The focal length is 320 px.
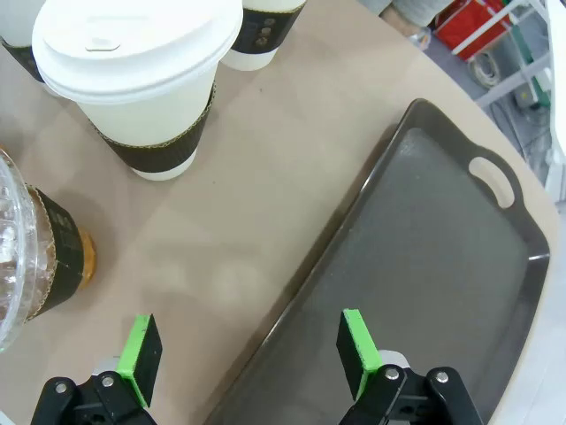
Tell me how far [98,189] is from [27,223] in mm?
150

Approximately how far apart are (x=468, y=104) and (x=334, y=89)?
199mm

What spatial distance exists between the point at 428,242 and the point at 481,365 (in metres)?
0.17

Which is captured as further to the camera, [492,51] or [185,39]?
[492,51]

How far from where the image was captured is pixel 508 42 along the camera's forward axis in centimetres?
199.6

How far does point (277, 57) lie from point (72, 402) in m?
0.31

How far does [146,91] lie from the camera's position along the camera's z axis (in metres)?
0.10

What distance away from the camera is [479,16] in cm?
135.3

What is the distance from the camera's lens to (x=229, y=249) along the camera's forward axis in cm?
24.8

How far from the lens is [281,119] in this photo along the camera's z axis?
27.6cm

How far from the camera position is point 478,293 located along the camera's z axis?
304 millimetres

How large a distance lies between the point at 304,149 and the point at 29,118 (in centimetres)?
26.0

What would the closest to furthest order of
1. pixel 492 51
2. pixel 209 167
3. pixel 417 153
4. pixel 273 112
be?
pixel 209 167 < pixel 273 112 < pixel 417 153 < pixel 492 51

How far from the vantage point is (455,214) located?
1.014ft

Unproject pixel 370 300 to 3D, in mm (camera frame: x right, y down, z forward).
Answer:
(77, 70, 268)

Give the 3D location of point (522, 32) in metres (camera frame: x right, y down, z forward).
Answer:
(2.047, -1.611, 1.825)

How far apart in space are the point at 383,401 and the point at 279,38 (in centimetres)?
25.8

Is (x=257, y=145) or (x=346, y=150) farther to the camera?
(x=346, y=150)

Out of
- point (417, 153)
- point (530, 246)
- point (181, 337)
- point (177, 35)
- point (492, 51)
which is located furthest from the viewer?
point (492, 51)

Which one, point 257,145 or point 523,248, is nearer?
point 257,145

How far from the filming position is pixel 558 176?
1527 millimetres

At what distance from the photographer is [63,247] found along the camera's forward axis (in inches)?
5.39

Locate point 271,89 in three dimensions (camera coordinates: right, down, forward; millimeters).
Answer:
(-11, -120, 278)
